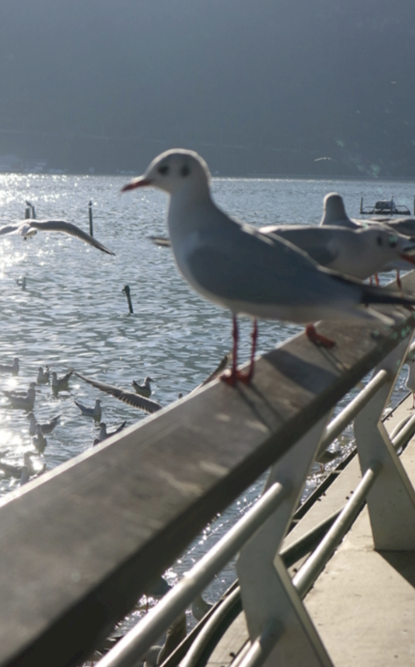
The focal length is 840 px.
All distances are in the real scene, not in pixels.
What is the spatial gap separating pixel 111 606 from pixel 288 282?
1564 mm

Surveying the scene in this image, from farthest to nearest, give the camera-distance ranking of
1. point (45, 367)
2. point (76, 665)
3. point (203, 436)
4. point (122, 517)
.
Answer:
point (45, 367) → point (203, 436) → point (122, 517) → point (76, 665)

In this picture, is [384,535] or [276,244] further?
[384,535]

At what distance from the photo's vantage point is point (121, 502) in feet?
4.44

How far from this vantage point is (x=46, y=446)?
845 inches

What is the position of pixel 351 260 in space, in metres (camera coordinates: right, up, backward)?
(0.62, 0.31, -3.58)

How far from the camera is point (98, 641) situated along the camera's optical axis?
109 cm

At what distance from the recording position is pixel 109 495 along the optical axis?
4.53 feet

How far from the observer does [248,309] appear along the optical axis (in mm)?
2655

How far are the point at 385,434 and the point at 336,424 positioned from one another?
1.04 m

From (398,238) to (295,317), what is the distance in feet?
4.60

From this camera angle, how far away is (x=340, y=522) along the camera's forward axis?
9.95 ft

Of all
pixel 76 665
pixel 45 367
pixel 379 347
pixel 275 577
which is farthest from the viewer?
pixel 45 367

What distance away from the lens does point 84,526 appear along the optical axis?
126 cm

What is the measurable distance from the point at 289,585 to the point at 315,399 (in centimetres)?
55

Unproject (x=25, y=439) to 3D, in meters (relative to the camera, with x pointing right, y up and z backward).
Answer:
(-4.82, -2.80, -22.35)

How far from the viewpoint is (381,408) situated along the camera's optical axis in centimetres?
355

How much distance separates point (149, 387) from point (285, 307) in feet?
67.4

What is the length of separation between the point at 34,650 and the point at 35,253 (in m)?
80.3

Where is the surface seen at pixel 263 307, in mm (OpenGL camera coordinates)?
(174, 80, -2620)

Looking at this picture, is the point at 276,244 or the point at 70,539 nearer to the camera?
the point at 70,539

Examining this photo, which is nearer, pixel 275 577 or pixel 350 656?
pixel 275 577

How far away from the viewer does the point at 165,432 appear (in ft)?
5.61
